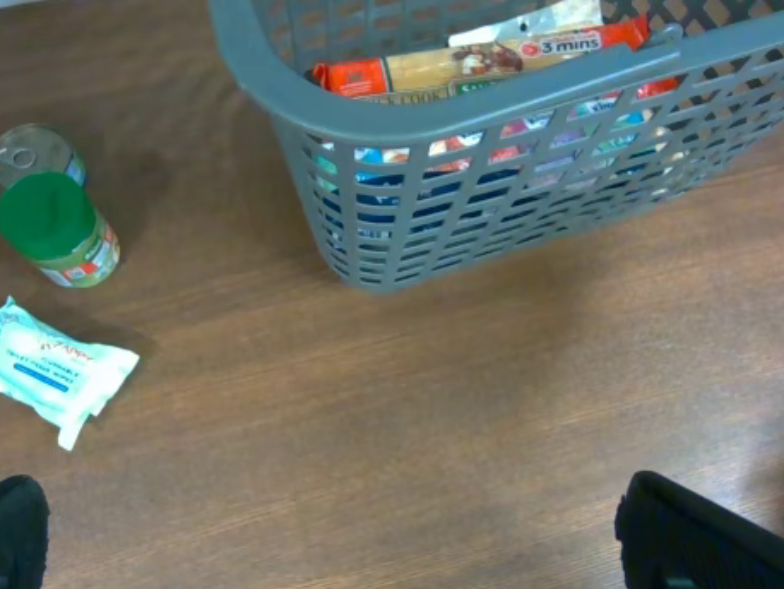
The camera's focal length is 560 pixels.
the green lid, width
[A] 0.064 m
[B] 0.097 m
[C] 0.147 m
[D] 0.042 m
A
